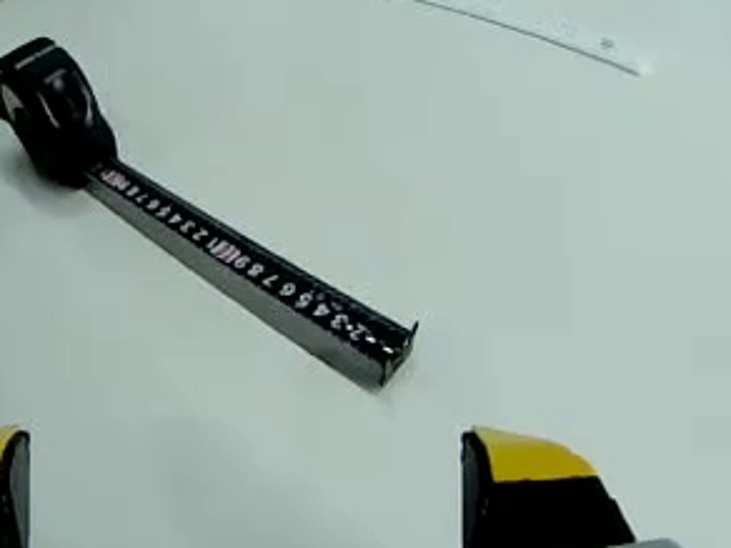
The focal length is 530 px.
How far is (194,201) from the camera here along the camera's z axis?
29.7 centimetres

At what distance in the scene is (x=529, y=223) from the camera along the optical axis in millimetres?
298

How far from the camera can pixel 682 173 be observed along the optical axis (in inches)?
13.11

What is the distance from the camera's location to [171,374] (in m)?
0.228

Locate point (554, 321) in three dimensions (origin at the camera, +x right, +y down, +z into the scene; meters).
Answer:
(0.096, 0.026, 0.258)

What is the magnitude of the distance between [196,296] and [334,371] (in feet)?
0.262

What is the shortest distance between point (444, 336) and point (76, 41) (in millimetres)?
445

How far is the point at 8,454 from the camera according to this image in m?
0.079

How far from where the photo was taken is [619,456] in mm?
214

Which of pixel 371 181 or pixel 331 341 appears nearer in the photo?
pixel 331 341

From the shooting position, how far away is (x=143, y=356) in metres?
0.233

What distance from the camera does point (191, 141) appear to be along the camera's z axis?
331 mm

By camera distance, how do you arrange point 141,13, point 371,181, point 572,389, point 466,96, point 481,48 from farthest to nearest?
point 141,13 > point 481,48 > point 466,96 > point 371,181 > point 572,389

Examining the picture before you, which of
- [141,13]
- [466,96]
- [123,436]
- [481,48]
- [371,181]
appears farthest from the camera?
[141,13]

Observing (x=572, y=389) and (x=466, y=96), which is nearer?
(x=572, y=389)

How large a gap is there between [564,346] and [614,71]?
11.57 inches

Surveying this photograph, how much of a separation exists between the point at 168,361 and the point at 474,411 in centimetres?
14.0

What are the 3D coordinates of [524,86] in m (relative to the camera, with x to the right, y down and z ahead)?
(0.131, -0.140, 0.389)

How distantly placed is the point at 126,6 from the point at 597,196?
0.497m

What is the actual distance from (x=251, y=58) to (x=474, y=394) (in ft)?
1.041

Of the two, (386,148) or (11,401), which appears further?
(386,148)

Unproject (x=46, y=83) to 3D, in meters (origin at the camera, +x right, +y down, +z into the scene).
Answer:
(-0.185, -0.110, 0.257)

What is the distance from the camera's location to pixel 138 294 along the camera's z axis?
0.254 m
